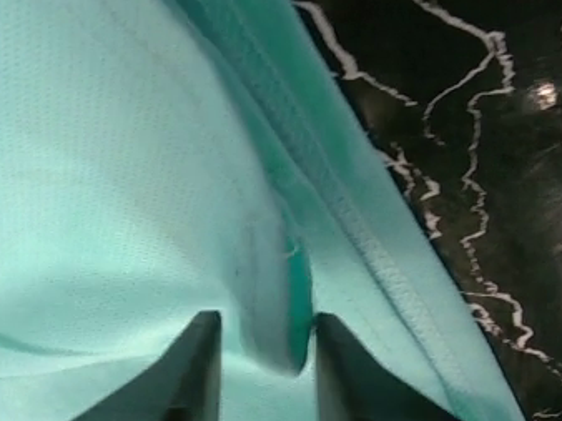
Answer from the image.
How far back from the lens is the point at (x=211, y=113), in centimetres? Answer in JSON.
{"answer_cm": 13.4}
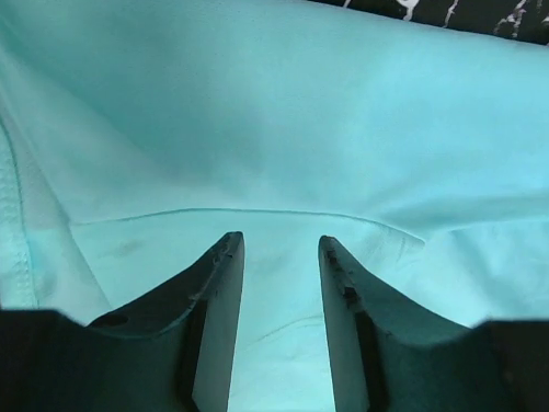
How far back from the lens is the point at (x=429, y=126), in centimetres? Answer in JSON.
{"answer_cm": 22.4}
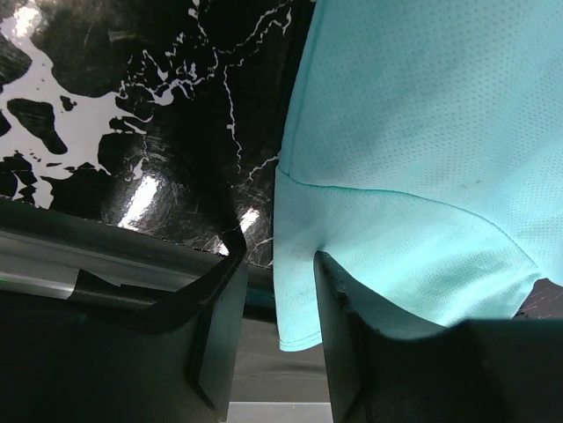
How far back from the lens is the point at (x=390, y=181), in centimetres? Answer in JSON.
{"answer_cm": 12.8}
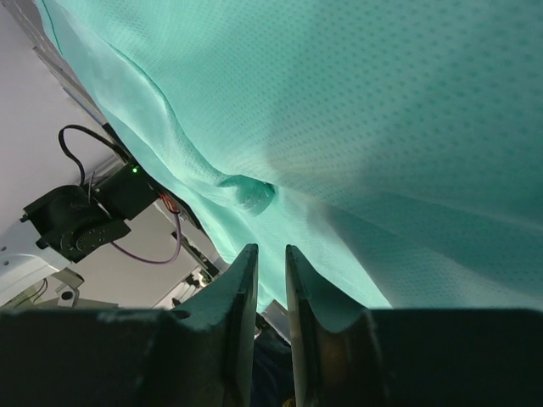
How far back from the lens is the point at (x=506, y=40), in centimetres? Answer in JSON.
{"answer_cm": 4.6}
